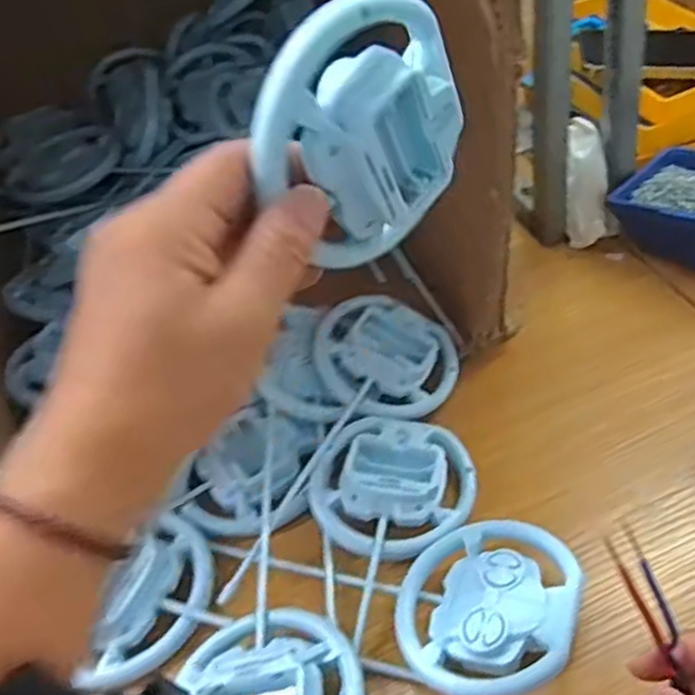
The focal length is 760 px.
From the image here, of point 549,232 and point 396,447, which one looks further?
point 549,232

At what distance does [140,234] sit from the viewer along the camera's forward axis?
0.827ft

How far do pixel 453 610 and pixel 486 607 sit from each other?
0.021 m

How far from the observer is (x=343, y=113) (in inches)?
10.74

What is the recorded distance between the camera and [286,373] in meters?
0.552

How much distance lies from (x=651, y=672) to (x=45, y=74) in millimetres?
774

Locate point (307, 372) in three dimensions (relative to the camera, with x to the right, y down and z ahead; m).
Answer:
(-0.022, 0.017, 0.563)

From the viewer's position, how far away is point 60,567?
0.784 feet

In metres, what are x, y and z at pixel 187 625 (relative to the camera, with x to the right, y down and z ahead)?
(-0.085, 0.160, 0.474)

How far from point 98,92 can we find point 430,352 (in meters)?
0.516

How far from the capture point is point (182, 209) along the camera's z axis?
0.841ft

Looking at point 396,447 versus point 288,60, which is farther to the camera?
point 396,447

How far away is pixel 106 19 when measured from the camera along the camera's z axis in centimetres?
80.9

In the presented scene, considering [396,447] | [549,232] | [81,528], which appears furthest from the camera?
[549,232]

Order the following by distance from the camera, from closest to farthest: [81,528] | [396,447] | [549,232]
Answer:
[81,528] < [396,447] < [549,232]

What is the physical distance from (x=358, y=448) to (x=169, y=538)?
0.127 metres

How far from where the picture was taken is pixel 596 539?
45.4 centimetres

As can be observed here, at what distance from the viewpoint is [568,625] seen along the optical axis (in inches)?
15.75

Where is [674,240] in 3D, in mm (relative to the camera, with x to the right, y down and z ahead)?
(283, -92, 614)

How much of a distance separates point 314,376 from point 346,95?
310 mm

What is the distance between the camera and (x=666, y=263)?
0.626m
